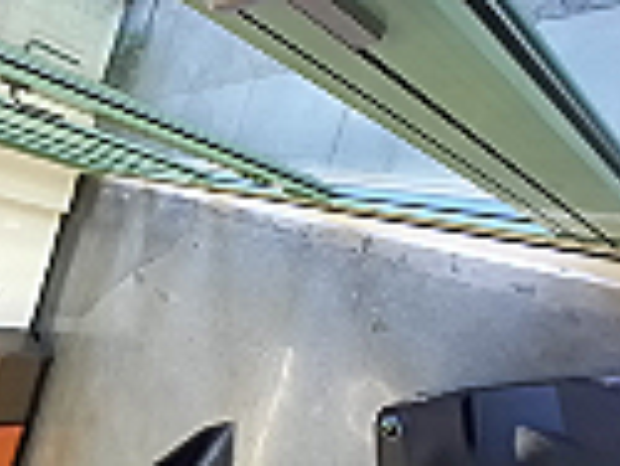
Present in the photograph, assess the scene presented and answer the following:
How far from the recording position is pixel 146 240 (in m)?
2.94

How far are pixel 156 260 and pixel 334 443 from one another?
5.688 feet

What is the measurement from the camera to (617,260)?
100.0 centimetres

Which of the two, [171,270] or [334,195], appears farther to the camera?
[171,270]

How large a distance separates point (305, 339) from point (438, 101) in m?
1.32

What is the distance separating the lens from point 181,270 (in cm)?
249.5

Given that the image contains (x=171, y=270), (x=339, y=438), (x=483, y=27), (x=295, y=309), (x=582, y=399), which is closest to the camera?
(x=483, y=27)

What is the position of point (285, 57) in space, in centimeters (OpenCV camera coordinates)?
(-2.5, -18.0, 45.6)

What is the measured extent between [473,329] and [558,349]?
0.21 m

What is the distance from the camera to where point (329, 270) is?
1.66 metres

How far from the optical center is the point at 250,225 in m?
2.11

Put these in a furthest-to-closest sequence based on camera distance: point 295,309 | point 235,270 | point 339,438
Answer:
point 235,270 > point 295,309 > point 339,438

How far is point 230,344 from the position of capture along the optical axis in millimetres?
2003

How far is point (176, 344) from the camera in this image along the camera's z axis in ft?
7.71

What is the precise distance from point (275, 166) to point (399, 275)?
1.724 ft

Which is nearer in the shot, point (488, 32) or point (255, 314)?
point (488, 32)

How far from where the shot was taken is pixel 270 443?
167.1 centimetres

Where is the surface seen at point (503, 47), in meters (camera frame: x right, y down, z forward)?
(0.162, -0.156, 0.372)

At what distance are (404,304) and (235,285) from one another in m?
0.95

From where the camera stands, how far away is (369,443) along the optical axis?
1351 mm

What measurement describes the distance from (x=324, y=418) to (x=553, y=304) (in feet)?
2.72

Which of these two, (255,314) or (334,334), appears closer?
(334,334)

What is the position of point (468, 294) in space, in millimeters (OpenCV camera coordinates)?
(442, 173, 1239)
